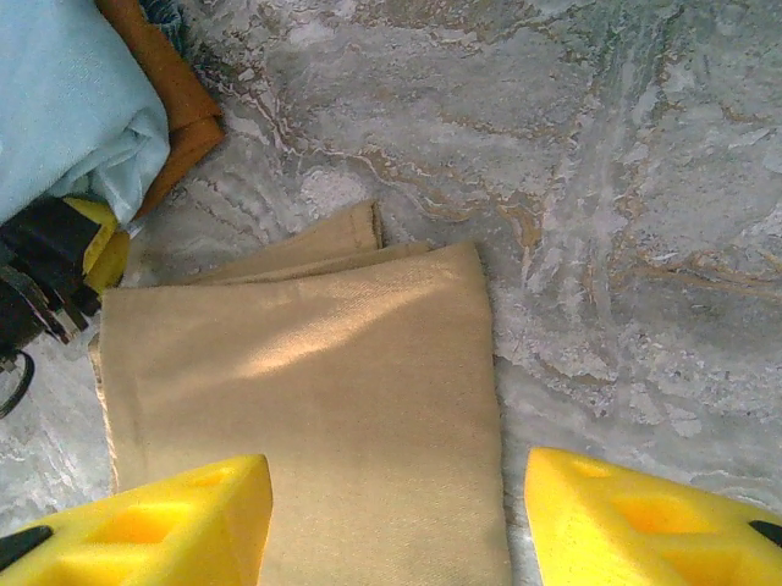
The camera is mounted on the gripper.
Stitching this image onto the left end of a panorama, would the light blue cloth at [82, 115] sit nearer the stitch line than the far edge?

No

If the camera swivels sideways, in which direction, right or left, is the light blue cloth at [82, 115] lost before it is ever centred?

Right

